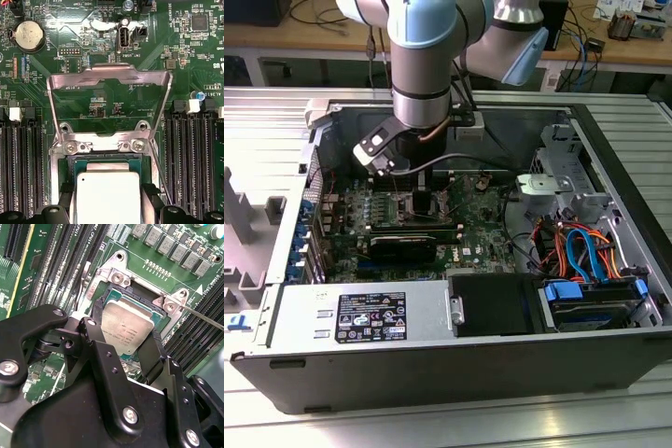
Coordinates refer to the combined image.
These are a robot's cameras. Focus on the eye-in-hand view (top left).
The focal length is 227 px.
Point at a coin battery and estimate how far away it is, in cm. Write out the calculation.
Position in the image: (30, 35)
Opposite edges: (20, 23), (38, 50)
Size in pixels = sqrt((38 - 20)**2 + (50 - 23)**2) = 32 px
True size ~ 2.2 cm
Distance from the camera = focal length * true size / size in pixels = 227 * 2.2 / 32 = 15.6 cm
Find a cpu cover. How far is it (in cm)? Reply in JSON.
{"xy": [109, 75], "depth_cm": 10.9}
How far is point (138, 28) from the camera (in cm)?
15.4
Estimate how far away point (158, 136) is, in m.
0.159
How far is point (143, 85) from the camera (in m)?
0.162
